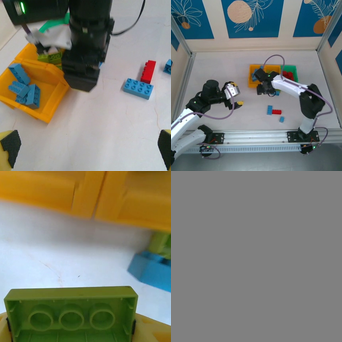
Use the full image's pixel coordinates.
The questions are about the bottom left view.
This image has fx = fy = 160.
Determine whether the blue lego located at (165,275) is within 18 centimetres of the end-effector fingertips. yes
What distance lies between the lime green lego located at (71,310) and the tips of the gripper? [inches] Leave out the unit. 0.8
